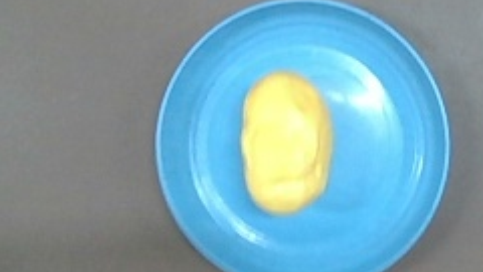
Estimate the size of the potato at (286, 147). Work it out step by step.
True span: about 9.2 cm
Edges: (286, 71), (286, 214)
Span in the image = 214 - 71 = 143 px
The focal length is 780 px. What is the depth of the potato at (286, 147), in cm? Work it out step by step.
Distance = focal length * true span / span in the image = 780 * 9.2 / 143 = 50.2 cm
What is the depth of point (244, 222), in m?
0.541
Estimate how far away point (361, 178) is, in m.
0.538
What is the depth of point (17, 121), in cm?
55.3
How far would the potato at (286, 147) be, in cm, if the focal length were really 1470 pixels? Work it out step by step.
Distance = focal length * true span / span in the image = 1470 * 9.2 / 143 = 94.6 cm
